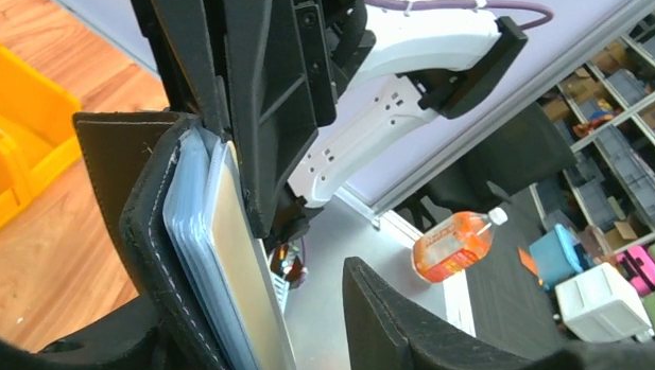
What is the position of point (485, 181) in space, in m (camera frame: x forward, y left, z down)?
(2.447, -0.810, -0.014)

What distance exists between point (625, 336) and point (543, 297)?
0.59 m

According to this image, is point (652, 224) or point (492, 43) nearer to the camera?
point (492, 43)

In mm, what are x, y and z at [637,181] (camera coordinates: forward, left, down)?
(4442, -2835, -24)

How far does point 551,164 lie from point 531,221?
2606mm

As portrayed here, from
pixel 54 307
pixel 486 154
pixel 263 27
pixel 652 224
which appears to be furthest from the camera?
pixel 652 224

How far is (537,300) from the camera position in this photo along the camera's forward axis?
3708mm

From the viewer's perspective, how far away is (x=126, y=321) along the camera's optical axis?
81mm

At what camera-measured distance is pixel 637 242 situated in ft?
13.42

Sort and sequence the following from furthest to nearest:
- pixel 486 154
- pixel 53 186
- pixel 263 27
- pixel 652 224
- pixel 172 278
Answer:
pixel 652 224
pixel 486 154
pixel 53 186
pixel 263 27
pixel 172 278

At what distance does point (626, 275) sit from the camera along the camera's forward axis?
13.091 feet

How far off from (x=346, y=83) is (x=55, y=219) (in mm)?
390

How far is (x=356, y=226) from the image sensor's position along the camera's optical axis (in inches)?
36.65

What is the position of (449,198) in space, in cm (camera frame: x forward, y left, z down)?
(248.4, -63.7, 7.5)

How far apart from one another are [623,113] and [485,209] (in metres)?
3.29

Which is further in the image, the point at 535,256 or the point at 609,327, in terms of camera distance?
the point at 535,256

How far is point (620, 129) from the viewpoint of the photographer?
16.428ft

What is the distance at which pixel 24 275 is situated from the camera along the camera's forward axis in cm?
44.4

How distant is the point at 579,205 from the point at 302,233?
4915 mm

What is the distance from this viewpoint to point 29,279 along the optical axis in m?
0.45

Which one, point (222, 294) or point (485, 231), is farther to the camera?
point (485, 231)

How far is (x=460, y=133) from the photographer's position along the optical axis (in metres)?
0.89

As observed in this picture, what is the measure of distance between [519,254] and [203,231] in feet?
14.30
